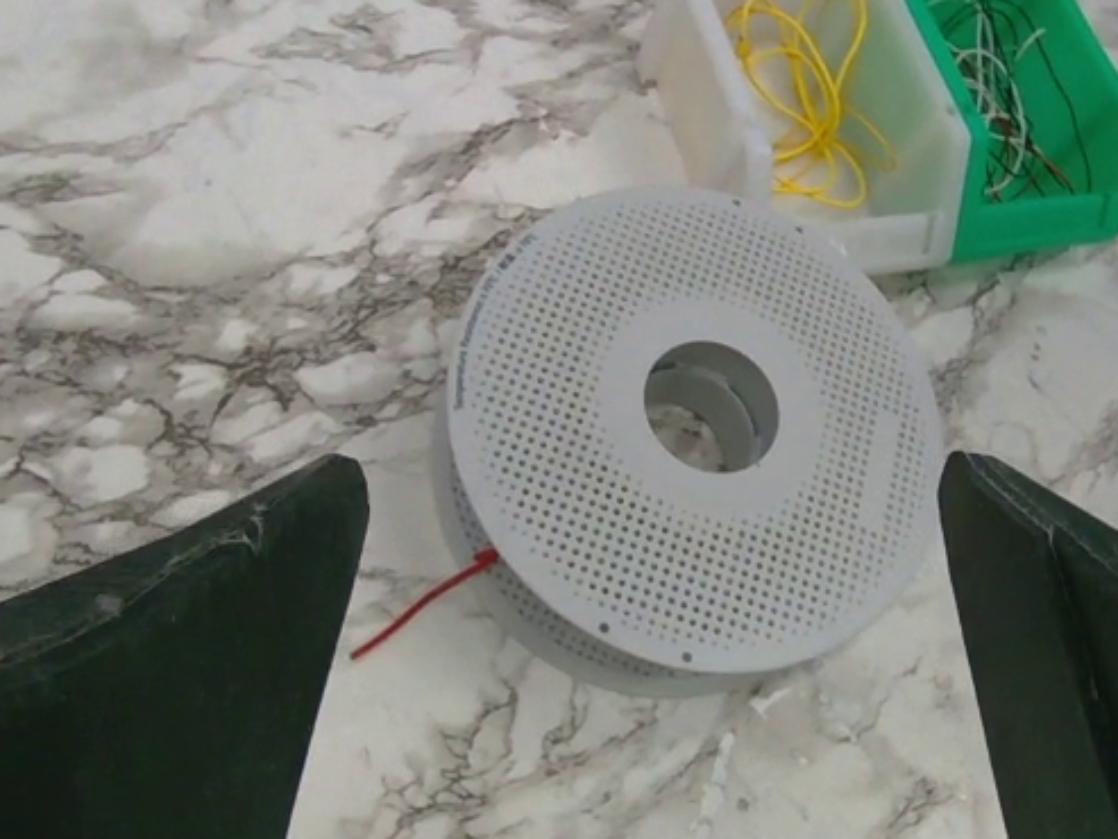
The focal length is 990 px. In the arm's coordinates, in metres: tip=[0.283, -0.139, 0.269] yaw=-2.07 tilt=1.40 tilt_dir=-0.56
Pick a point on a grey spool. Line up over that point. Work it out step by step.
Grey spool: pixel (685, 579)
Where the gripper would land: (468, 733)
Gap right in the image ≈ 0.062 m
Gap up in the image ≈ 0.044 m
Image right, in the arm's axes = (cos(yaw), sin(yaw)) = (cos(-2.07), sin(-2.07)) = (-0.479, -0.878)
Image up, in the arm's axes = (-sin(yaw), cos(yaw)) = (0.878, -0.479)
Move = gap right · image right + gap up · image up = 0.062 · (-0.479, -0.878) + 0.044 · (0.878, -0.479) = (0.009, -0.076) m
Target = tip + move = (0.283, -0.139) + (0.009, -0.076) = (0.292, -0.215) m
Length of the move = √(0.009² + (-0.076)²) = 0.077 m
Lined up already (within 0.02 m)? 0.077 ≥ 0.02, so no
